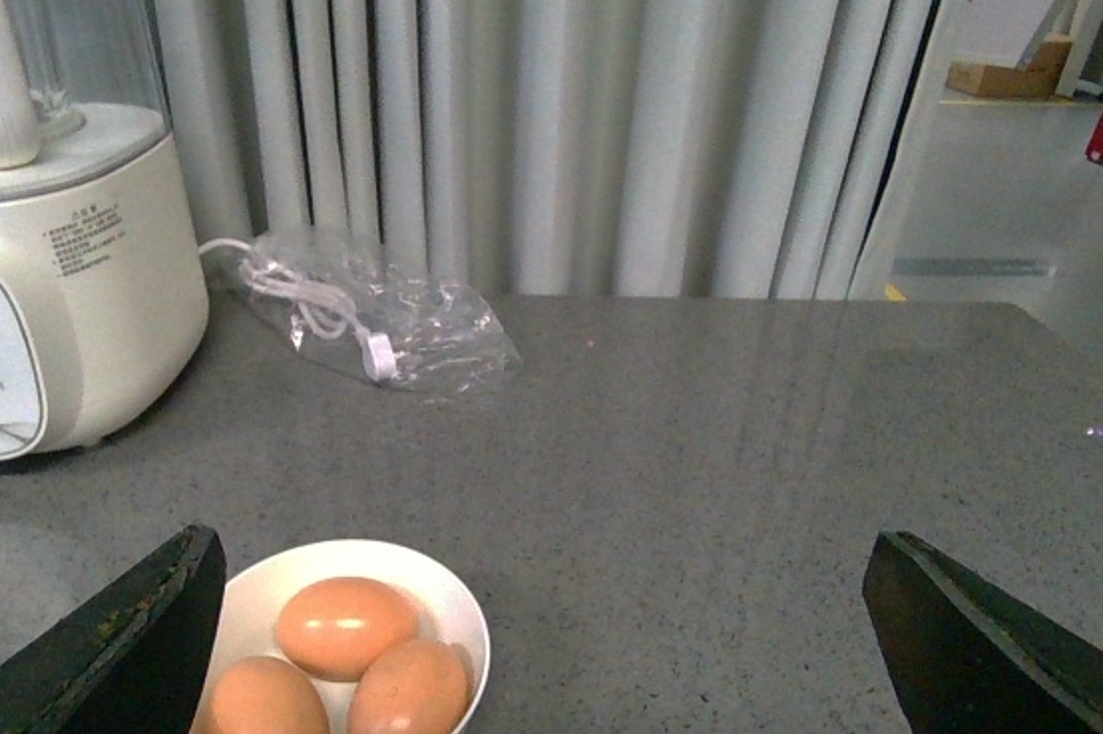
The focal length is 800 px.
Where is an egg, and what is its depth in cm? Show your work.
Pixel: (263, 713)
Opposite edges: (206, 724), (327, 724)
Apparent size = 327 − 206 = 121 px
Actual size ≈ 4.4 cm
Distance = focal length × actual size ÷ apparent size = 800 × 4.4 ÷ 121 = 29.1 cm
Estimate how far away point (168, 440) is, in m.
0.494
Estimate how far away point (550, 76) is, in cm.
59.8
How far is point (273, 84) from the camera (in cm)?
59.1
